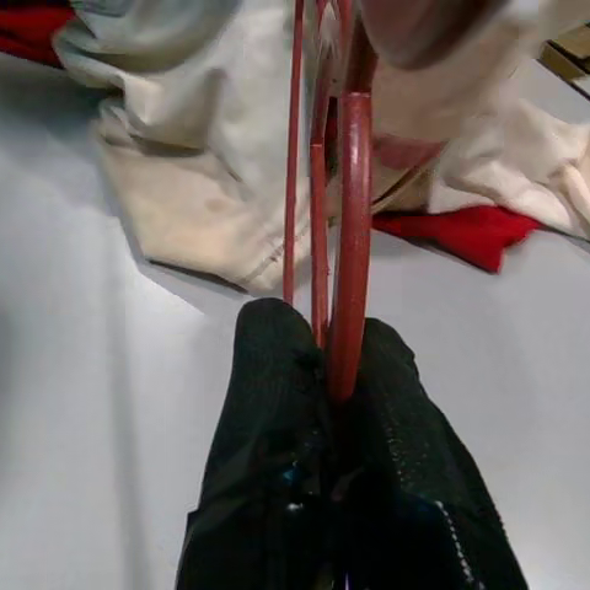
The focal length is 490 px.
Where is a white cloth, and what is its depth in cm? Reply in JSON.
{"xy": [524, 160], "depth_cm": 39.0}
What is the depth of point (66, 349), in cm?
22.2
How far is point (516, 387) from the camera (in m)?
0.284
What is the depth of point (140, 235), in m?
0.260
